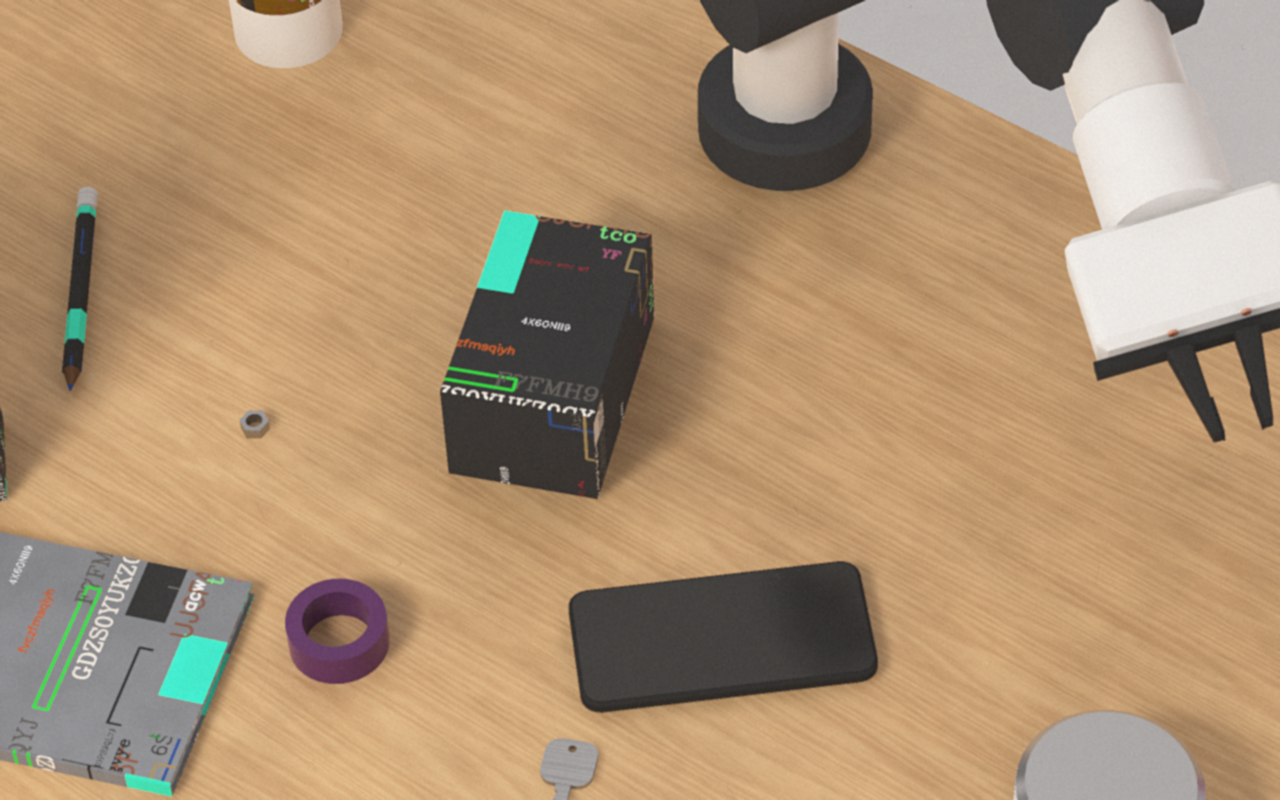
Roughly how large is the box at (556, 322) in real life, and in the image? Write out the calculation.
Physical span: about 13.7 cm
Edge pixels: (507, 483), (587, 224)
Span in the image = sqrt((587 - 507)^2 + (483 - 224)^2) = 271 px
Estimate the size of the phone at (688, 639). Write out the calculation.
Physical span: about 14.1 cm
Edge pixels: (574, 653), (869, 619)
Span in the image = sqrt((869 - 574)^2 + (653 - 619)^2) = 297 px
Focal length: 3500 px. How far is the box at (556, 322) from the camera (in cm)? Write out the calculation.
Depth = focal length * physical span / span in the image = 3500 * 13.7 / 271 = 176.9 cm
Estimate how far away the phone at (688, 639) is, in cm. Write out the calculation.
Depth = focal length * physical span / span in the image = 3500 * 14.1 / 297 = 166.2 cm
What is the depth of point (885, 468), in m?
1.73
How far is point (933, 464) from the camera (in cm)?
173.1
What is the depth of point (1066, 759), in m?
1.58
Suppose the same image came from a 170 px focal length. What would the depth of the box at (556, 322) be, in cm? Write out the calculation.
Depth = focal length * physical span / span in the image = 170 * 13.7 / 271 = 8.6 cm
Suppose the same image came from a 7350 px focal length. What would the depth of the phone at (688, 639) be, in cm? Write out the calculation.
Depth = focal length * physical span / span in the image = 7350 * 14.1 / 297 = 348.9 cm
